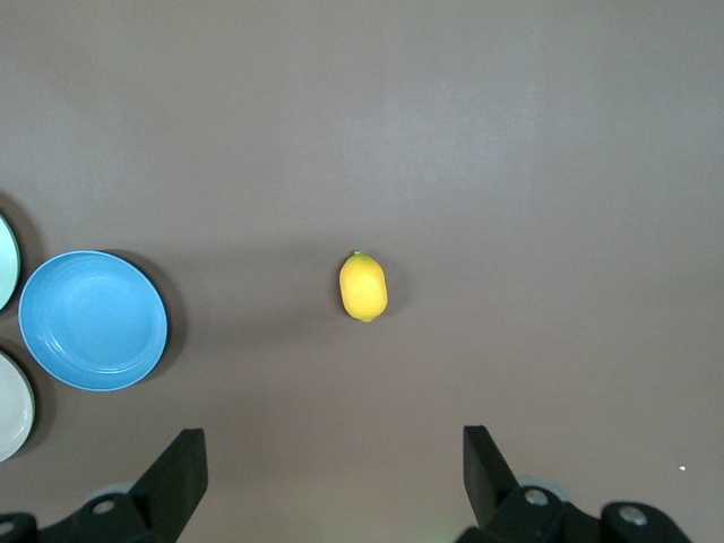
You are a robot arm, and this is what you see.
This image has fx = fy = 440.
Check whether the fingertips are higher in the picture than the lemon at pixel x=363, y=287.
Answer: no
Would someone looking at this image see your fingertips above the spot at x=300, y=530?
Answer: yes
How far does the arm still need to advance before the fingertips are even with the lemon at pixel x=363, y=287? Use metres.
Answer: 0.389 metres
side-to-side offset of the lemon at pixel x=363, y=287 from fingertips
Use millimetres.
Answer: right 13 millimetres
